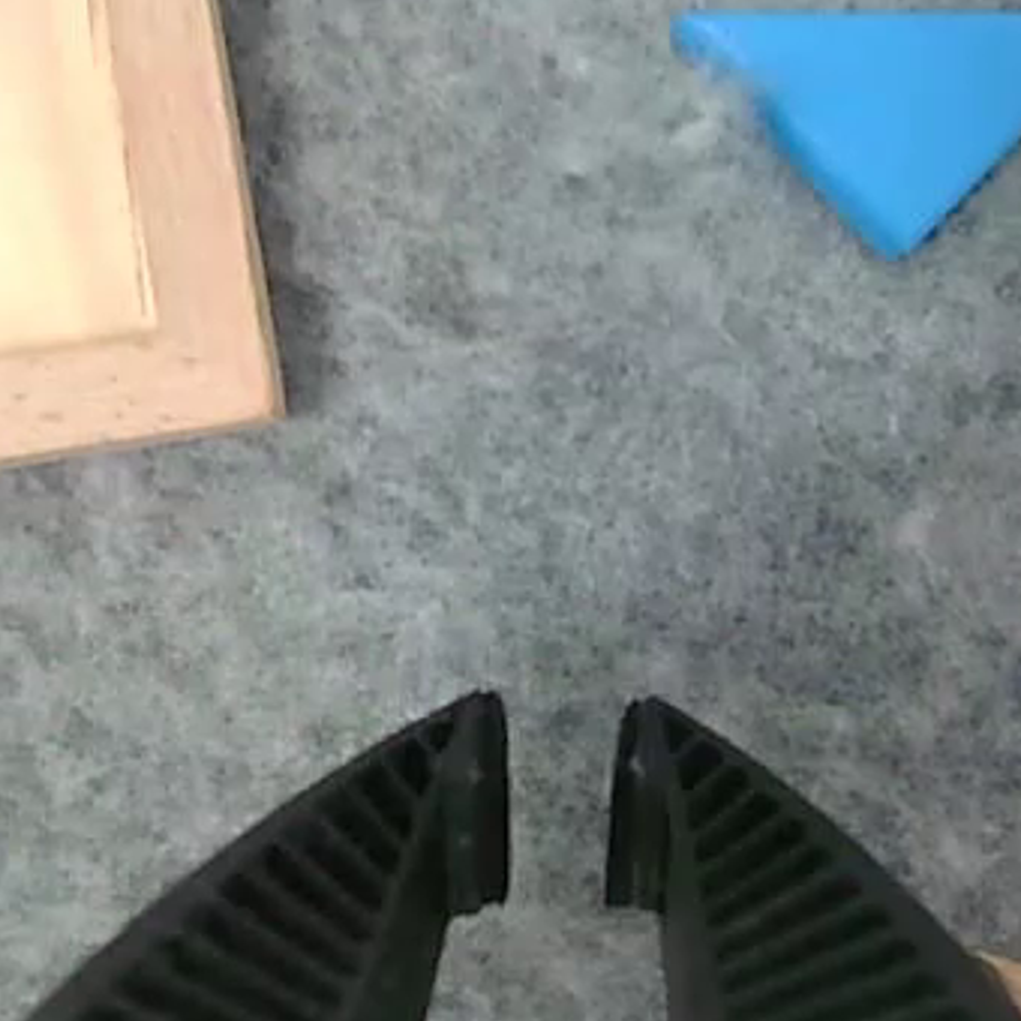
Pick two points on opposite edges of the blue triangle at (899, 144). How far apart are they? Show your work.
True size: about 2.5 cm
Endpoints: (899, 13), (899, 256)
Apparent size = 256 - 13 = 243 px
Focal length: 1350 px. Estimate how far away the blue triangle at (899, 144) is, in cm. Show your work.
Depth = focal length * true size / apparent size = 1350 * 2.5 / 243 = 13.9 cm
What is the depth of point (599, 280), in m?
0.147
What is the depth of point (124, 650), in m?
0.141
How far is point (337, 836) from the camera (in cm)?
10.6
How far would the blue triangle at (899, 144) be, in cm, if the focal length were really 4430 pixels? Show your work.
Depth = focal length * true size / apparent size = 4430 * 2.5 / 243 = 45.6 cm
